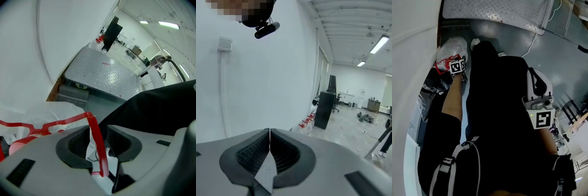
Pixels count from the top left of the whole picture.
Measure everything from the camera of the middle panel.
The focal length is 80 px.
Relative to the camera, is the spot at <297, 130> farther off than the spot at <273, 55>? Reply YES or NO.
YES
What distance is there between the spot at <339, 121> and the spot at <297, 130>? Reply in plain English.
Just about 7.2 ft.
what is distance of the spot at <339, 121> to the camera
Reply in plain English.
Approximately 9.5 ft.
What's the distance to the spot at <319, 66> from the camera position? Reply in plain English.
I'd estimate 9.9 ft.
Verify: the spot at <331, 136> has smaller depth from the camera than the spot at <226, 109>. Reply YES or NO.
NO
